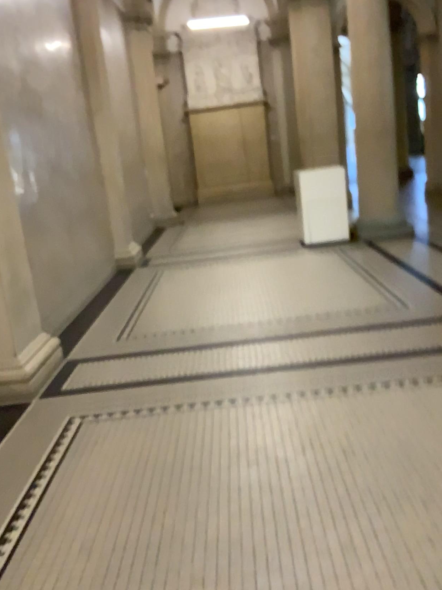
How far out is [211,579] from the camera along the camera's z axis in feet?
6.62

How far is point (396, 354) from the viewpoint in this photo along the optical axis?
379 centimetres

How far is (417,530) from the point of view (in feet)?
6.99

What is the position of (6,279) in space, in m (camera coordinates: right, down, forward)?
(-1.39, -0.10, 3.74)

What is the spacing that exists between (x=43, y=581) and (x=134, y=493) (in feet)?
1.84

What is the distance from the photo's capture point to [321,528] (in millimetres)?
2201

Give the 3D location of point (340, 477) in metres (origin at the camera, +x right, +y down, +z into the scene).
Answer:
(0.51, 0.78, 2.50)

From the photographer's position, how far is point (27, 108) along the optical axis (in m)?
4.83

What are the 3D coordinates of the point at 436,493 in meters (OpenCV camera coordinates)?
(0.85, 0.78, 2.32)

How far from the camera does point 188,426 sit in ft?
10.3

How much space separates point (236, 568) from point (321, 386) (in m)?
1.53

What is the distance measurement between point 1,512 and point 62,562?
501 mm

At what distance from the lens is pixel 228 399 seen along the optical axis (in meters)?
3.41

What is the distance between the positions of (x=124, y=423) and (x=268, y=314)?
6.61 feet

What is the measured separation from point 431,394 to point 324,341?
3.69 ft

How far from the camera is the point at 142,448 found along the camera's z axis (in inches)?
117

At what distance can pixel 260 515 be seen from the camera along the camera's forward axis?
2.32 metres
